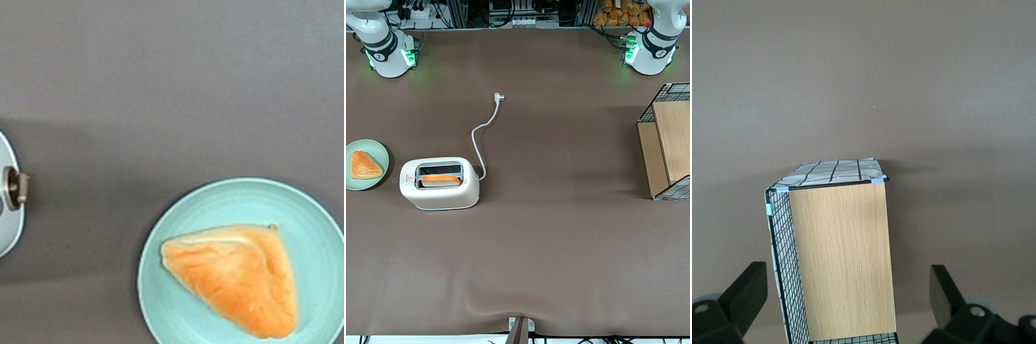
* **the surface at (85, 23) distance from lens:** 600 mm
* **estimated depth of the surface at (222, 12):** 590 mm
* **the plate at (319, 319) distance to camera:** 606 mm
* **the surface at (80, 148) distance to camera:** 614 mm
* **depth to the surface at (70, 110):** 610 mm
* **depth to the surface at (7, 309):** 637 mm
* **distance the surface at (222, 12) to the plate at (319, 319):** 298 mm
